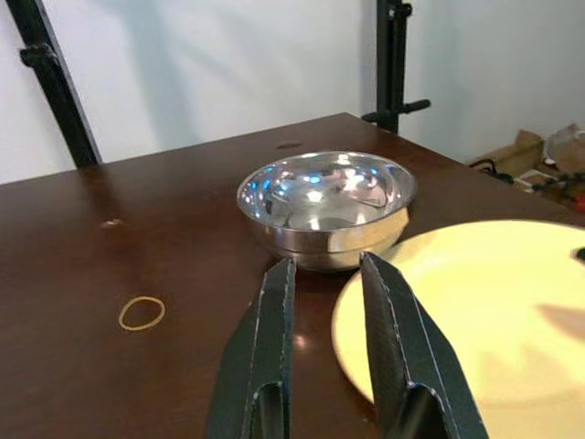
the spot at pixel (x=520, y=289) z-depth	291 mm
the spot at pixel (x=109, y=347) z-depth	293 mm
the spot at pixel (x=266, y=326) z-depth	77 mm
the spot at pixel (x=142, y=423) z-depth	234 mm
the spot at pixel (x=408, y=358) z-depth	70 mm
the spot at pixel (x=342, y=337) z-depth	249 mm
